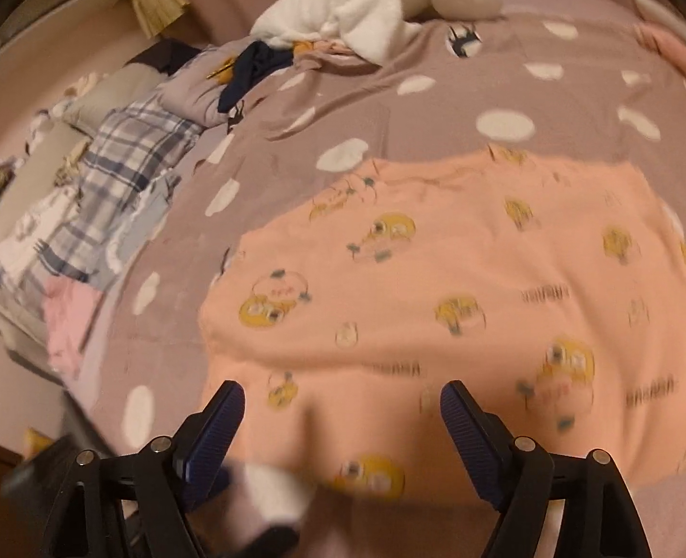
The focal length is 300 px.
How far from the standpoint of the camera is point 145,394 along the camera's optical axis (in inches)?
9.49

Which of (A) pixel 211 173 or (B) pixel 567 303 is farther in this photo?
(A) pixel 211 173

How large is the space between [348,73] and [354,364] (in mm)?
540

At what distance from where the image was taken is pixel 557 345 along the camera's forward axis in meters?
0.12

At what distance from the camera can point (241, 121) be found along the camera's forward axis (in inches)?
18.89

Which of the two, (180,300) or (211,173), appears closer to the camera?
(180,300)

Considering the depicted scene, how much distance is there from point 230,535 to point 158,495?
0.520 feet

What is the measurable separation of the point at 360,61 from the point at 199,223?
1.319ft

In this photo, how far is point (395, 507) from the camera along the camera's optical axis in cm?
10.8

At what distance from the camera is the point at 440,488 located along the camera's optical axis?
105mm

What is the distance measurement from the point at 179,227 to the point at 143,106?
0.67m

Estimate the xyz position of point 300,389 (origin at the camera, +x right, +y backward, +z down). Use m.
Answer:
(-0.025, -0.165, 0.065)

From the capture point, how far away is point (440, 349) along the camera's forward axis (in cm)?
14.5

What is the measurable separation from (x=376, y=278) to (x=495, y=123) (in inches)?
8.41

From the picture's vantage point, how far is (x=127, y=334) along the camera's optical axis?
0.32 meters

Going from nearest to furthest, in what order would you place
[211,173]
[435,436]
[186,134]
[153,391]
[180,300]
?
[435,436], [153,391], [180,300], [211,173], [186,134]

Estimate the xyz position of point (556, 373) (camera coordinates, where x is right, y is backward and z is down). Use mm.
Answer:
(106, -112, 44)

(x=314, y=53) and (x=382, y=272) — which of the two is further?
(x=314, y=53)

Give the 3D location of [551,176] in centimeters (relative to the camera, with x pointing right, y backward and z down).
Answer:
(15.9, -17.6, -8.3)

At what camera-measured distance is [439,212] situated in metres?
0.20

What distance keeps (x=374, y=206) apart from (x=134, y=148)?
71.6 cm

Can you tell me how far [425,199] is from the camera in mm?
211

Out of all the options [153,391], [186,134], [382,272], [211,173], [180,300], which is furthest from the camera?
[186,134]
